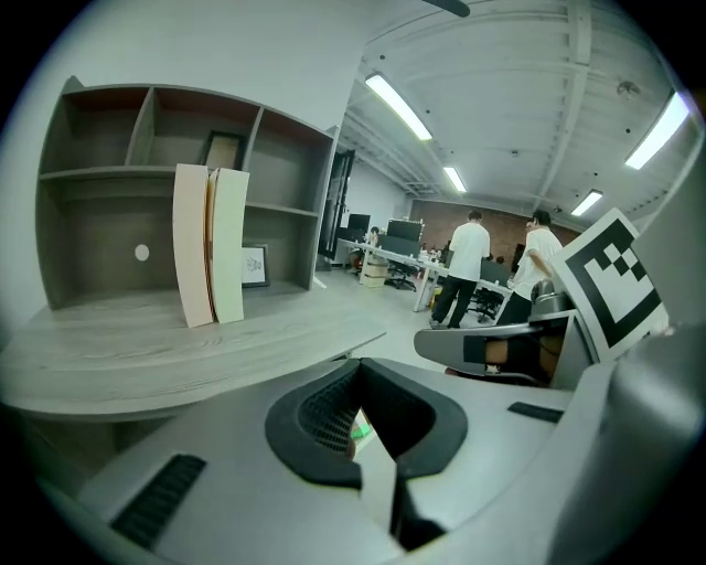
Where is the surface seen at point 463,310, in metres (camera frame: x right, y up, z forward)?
(1.343, -0.365, 1.853)

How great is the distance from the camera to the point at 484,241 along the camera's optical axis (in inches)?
63.16

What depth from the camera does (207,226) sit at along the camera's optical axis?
25.4 cm

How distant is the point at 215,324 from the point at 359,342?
0.330 metres

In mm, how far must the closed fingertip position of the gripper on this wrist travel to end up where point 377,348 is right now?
1477

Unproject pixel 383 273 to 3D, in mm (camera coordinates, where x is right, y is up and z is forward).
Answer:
(542, 160, 3228)

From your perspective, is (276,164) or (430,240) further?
(430,240)

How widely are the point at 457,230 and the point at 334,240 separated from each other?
2148mm

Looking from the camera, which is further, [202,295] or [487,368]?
[202,295]

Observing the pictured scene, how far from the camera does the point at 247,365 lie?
0.238m

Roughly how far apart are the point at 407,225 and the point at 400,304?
1.241m

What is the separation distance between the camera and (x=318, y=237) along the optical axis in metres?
0.574

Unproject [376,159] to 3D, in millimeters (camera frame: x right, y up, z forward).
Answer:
(479, 2769, 3294)

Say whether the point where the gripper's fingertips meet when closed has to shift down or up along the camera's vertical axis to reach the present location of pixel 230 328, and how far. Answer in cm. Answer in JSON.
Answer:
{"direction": "down", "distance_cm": 4.9}

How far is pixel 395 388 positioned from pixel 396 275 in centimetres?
389.2

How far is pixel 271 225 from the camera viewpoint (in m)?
0.555

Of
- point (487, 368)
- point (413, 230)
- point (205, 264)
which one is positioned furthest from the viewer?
point (413, 230)

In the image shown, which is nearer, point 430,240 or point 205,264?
point 205,264

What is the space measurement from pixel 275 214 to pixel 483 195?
520.1 cm

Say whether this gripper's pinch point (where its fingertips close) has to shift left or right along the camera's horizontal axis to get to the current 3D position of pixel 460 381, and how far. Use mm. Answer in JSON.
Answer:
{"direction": "right", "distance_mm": 44}

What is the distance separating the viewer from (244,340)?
0.954 ft

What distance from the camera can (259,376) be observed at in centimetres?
22.7

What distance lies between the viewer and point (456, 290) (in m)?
1.889

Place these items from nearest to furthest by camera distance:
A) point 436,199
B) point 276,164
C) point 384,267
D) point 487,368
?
1. point 487,368
2. point 276,164
3. point 384,267
4. point 436,199

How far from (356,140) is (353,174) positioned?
0.734 metres

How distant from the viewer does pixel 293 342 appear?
32.7 centimetres

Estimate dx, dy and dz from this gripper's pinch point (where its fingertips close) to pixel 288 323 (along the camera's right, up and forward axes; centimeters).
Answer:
(-17.1, -5.1, 27.5)
